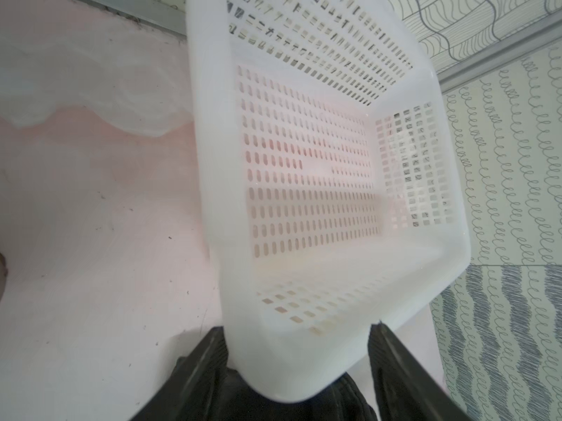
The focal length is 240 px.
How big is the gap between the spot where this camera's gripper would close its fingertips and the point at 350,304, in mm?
81

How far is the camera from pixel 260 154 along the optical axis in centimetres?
22.6

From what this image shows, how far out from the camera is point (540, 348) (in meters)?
0.369

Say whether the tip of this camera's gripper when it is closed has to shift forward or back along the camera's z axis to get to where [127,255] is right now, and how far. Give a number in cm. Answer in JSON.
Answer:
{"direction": "forward", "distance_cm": 5.6}

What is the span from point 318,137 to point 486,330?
487mm

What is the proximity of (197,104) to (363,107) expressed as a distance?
1.017 ft

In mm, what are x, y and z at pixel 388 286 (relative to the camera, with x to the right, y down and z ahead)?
(90, 60, 191)

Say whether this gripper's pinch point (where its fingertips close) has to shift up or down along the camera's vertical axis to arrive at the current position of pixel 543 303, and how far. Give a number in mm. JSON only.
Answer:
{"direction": "down", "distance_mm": 100}

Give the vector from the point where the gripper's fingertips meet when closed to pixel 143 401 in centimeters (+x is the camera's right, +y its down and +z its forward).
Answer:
(-8.7, 5.5, 5.0)

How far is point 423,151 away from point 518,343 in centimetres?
38.8

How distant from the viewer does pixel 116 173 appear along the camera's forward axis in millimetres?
157

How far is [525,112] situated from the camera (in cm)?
37.8

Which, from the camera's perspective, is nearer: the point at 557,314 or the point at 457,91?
the point at 557,314

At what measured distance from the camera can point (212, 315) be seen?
176 mm

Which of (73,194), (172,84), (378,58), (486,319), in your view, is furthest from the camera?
(486,319)

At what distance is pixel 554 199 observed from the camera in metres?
0.362

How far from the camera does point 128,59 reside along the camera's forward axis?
0.173 m

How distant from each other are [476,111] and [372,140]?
26.3 centimetres

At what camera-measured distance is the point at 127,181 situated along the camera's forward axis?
6.26 inches

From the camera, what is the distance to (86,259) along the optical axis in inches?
5.53

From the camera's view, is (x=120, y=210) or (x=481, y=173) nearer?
(x=120, y=210)

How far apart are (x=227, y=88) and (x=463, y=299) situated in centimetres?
57.8

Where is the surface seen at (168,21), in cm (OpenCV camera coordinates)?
(-8.9, -14.2, 19.4)

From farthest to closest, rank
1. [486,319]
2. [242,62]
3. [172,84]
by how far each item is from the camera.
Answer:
[486,319] → [242,62] → [172,84]

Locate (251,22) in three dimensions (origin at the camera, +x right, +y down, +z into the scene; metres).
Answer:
(-0.025, -0.150, 0.201)

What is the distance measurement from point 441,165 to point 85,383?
37.5 centimetres
